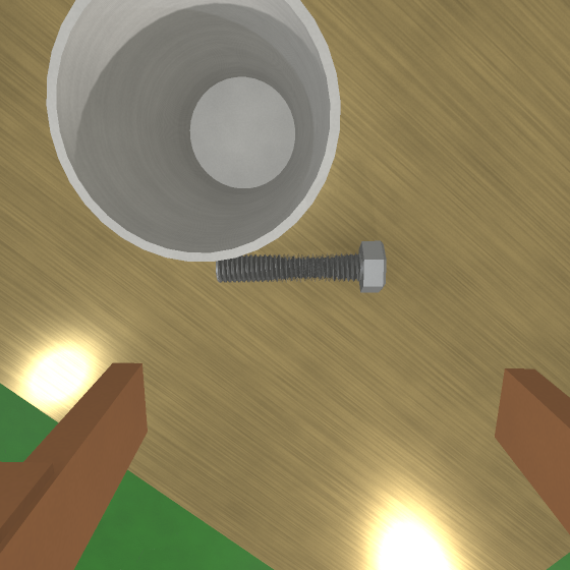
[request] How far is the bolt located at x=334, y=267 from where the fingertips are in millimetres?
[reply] 124
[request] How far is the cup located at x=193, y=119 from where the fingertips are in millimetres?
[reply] 172
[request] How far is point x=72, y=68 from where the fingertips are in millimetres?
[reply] 123
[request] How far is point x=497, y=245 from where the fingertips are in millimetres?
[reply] 174
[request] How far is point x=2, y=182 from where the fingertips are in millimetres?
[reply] 231
